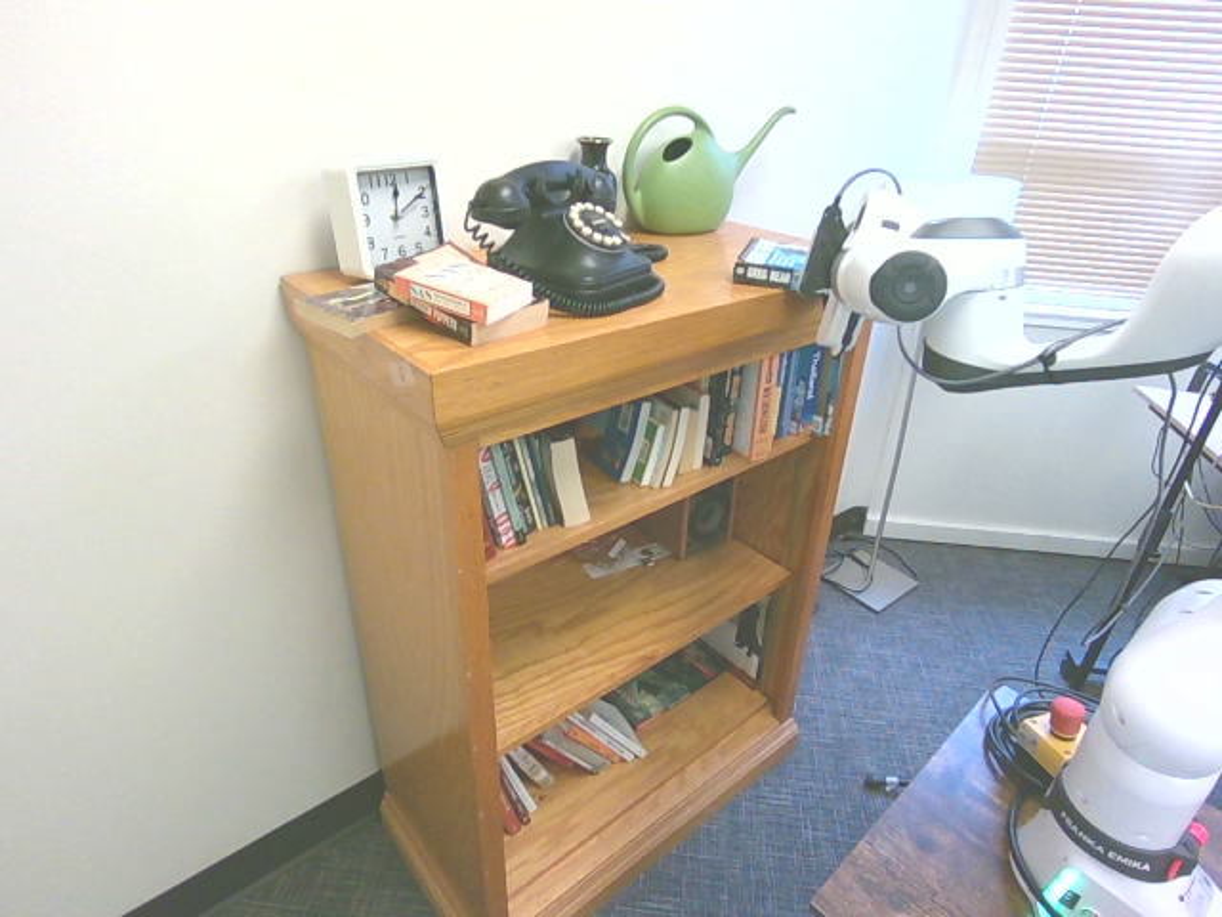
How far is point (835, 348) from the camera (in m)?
0.92
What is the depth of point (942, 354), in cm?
79.5
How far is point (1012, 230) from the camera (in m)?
0.74
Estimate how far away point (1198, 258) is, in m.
0.59
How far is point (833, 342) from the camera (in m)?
0.93
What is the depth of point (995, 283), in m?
0.75
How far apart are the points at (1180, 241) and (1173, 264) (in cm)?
1.9
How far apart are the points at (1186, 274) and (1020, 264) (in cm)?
16.6
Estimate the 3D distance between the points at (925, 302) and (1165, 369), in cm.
20.4
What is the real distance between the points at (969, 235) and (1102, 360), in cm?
17.0
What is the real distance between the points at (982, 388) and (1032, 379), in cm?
5.2
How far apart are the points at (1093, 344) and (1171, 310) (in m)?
0.08
